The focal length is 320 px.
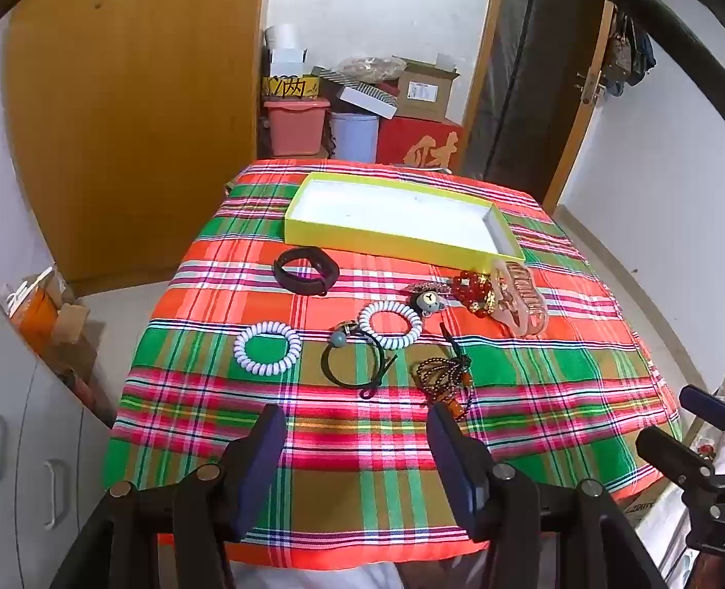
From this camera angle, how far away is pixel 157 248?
2.857 feet

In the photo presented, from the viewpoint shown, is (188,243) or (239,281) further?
(188,243)

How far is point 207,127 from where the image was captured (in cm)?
67.7

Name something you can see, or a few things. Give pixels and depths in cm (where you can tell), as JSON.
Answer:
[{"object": "wooden wardrobe", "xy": [131, 97]}, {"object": "yellow tray", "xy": [311, 228], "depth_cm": 33.1}, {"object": "black hair tie", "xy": [354, 366]}, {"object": "dark bracelet", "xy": [304, 270]}, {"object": "grey cabinet", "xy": [18, 431]}, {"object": "bear charm", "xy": [426, 300], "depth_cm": 27.6}]

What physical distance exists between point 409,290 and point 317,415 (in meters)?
0.153

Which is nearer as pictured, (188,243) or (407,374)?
(407,374)

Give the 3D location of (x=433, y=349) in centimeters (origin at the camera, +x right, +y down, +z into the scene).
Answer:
(6.2, 4.7, 26.4)

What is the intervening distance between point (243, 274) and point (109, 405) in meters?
0.729

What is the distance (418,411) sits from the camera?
21.9 centimetres

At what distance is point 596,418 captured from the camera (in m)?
0.225

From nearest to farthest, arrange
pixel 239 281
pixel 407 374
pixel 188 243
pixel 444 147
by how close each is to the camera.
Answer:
pixel 407 374
pixel 239 281
pixel 188 243
pixel 444 147

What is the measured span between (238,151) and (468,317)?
0.762 m

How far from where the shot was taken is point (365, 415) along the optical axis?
0.695ft

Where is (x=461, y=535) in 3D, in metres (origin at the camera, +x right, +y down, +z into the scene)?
(0.064, 0.150, 0.149)

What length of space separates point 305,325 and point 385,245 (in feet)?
0.426

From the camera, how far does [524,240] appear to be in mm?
445

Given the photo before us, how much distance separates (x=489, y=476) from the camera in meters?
0.067

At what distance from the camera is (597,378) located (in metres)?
0.257
